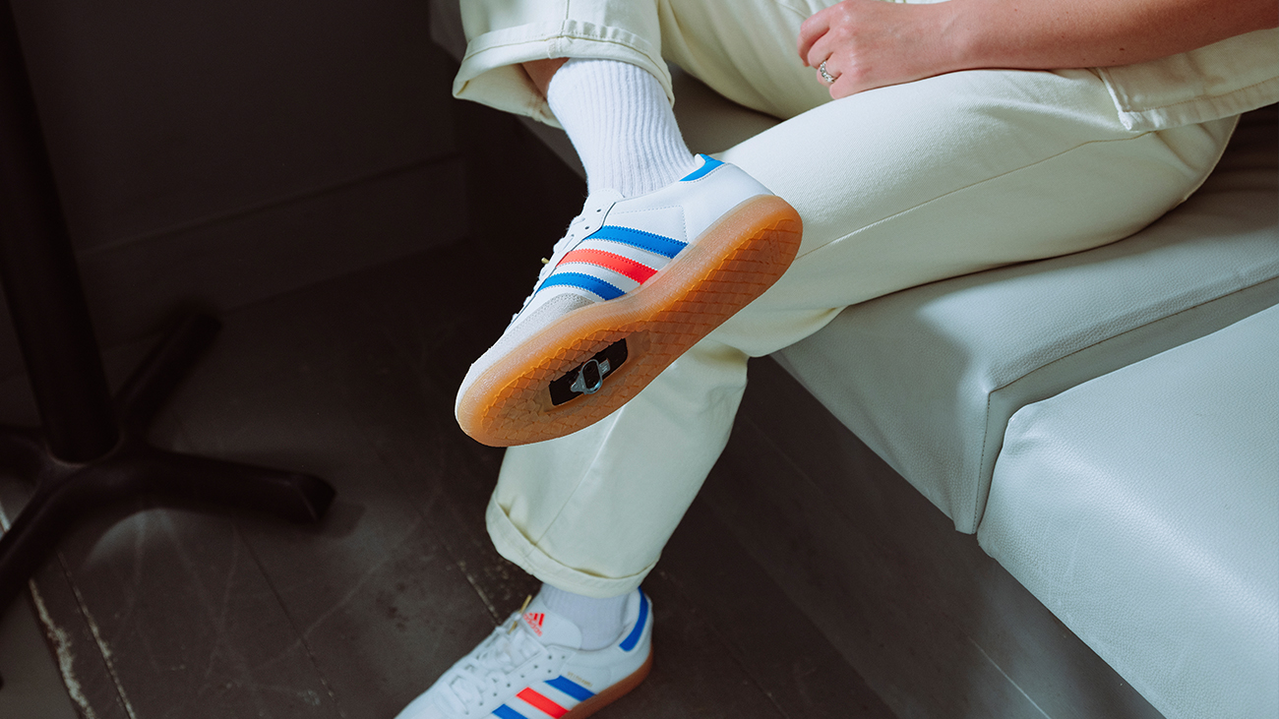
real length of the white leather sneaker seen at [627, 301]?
0.247 m
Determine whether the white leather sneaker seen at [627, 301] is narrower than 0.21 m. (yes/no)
Yes
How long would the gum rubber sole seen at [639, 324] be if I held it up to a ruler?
0.249 m
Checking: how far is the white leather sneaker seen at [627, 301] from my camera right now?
0.988 m
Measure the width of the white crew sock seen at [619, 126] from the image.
0.075 m
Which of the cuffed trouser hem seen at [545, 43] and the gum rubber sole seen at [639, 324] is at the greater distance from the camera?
The cuffed trouser hem
